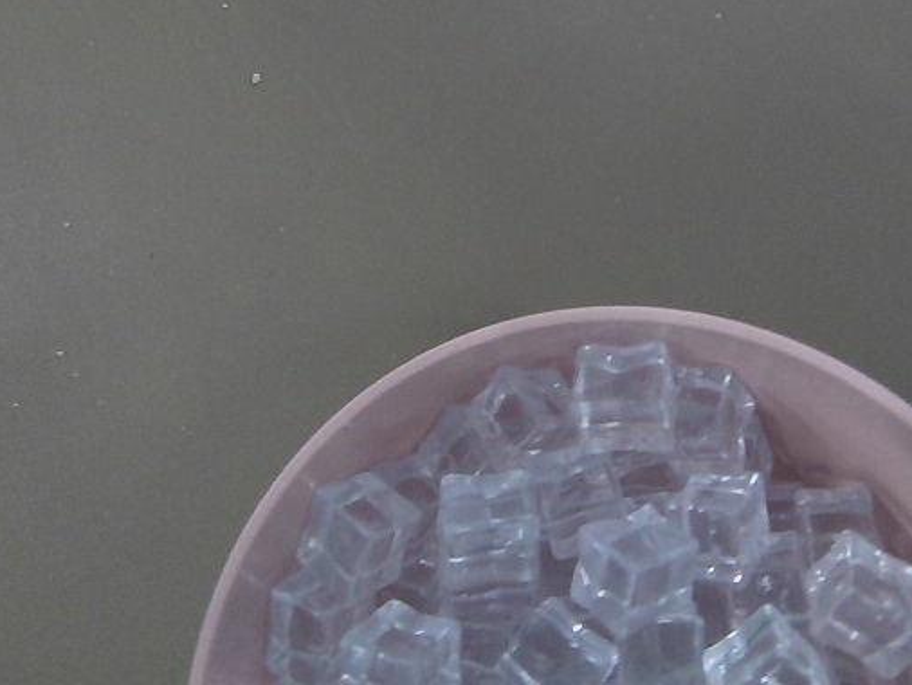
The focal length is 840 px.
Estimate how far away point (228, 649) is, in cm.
20.0
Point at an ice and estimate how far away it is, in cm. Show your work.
Pixel: (869, 599)
Endpoints: (844, 652), (899, 559)
Size in pixels = √((899 - 844)² + (652 - 559)²) = 108 px
Physical size ≈ 2.7 cm
Depth = focal length × physical size / size in pixels = 840 × 2.7 / 108 = 21.0 cm
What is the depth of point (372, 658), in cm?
21.3
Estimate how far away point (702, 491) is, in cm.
22.3
